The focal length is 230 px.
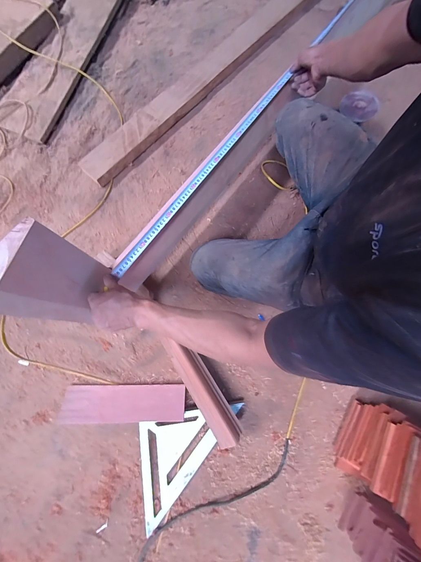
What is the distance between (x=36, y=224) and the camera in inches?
12.87

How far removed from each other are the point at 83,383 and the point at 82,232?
0.482 metres

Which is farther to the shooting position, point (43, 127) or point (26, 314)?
point (43, 127)

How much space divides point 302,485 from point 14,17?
186.4 centimetres

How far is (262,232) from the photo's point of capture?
79.4cm

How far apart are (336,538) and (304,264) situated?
734mm

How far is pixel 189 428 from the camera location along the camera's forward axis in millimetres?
662

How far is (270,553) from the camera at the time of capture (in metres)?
0.611

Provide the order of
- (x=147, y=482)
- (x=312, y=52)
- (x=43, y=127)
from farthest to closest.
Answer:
(x=43, y=127), (x=147, y=482), (x=312, y=52)

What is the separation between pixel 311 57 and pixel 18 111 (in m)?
0.997

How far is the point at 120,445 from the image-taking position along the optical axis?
2.199ft

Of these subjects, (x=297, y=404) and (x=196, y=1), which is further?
(x=196, y=1)

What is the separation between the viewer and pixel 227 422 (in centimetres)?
59.7

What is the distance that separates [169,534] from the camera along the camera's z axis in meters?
0.622

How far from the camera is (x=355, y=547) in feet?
1.818

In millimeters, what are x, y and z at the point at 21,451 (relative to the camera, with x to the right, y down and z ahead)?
(-537, 482, 662)

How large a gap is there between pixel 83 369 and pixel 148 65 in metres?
1.167

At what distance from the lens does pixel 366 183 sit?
341 mm

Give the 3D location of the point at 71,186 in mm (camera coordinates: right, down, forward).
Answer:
(-490, -332, 821)

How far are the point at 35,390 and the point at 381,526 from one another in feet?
3.149

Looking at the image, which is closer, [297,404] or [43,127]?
[297,404]

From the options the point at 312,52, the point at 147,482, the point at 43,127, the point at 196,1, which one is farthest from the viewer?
the point at 196,1

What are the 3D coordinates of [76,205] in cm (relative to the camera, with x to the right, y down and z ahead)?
(-46.5, -26.3, 81.2)
